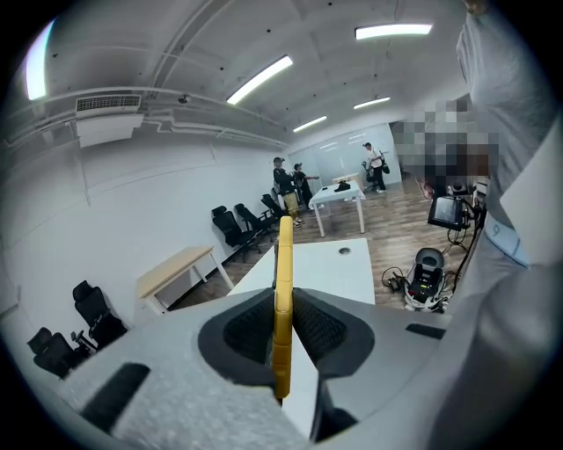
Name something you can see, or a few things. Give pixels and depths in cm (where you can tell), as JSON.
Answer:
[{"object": "table", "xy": [330, 268], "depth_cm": 51.5}, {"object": "knife", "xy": [281, 264]}]

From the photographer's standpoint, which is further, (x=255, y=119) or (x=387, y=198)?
(x=255, y=119)

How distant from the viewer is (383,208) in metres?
2.55

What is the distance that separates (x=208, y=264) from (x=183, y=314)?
266.6 centimetres

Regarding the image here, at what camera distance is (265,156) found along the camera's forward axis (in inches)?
176.42

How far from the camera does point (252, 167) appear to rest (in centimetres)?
383.3

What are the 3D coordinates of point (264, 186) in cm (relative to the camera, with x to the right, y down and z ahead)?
(-57.2, -125.4, 424.6)

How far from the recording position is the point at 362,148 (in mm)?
4275

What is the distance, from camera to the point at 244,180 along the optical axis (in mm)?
3496

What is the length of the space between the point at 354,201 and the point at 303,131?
3.68 meters

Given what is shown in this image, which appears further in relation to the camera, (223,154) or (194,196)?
(223,154)

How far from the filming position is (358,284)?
387 mm

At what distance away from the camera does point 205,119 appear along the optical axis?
2354 mm

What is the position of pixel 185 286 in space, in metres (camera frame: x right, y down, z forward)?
(-1.633, 1.056, 1.832)

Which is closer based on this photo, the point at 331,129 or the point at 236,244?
the point at 236,244

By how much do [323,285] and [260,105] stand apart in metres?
4.58

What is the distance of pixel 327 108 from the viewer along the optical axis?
13.328 feet

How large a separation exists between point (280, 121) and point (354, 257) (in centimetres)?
570.1
